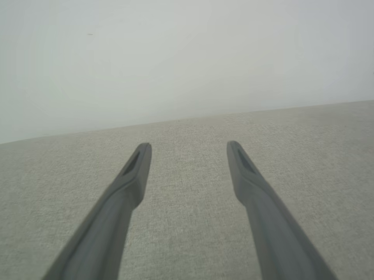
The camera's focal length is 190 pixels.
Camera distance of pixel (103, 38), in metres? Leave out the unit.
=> 0.455
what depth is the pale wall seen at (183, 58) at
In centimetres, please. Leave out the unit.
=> 49.5
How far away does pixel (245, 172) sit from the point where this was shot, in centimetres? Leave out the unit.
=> 8.0
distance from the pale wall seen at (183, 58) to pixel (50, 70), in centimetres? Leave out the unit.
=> 33.9
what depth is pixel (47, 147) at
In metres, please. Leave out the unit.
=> 0.339
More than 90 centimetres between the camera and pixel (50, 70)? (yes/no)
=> no
